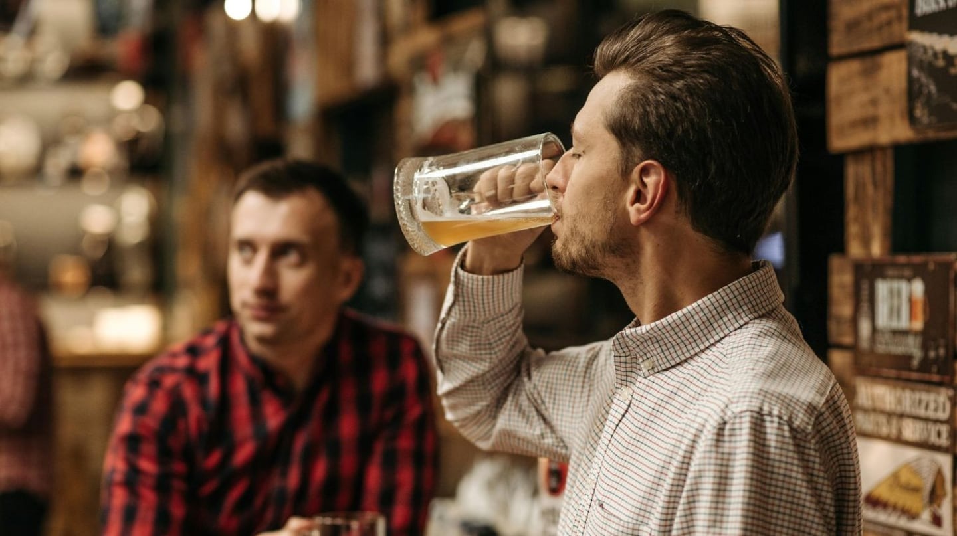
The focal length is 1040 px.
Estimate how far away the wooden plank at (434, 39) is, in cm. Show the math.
Endpoints: (387, 55), (484, 35)
True span ≈ 34.2 cm
Span in pixels = √((484 - 387)² + (55 - 35)²) = 99 px
Distance = focal length × true span / span in pixels = 1040 × 34.2 / 99 = 359.3 cm
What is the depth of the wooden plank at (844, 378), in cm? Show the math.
Endpoints: (847, 349), (850, 403)
True span ≈ 8.5 cm
Span in pixels = √((850 - 847)² + (403 - 349)²) = 54 px
Distance = focal length × true span / span in pixels = 1040 × 8.5 / 54 = 163.7 cm
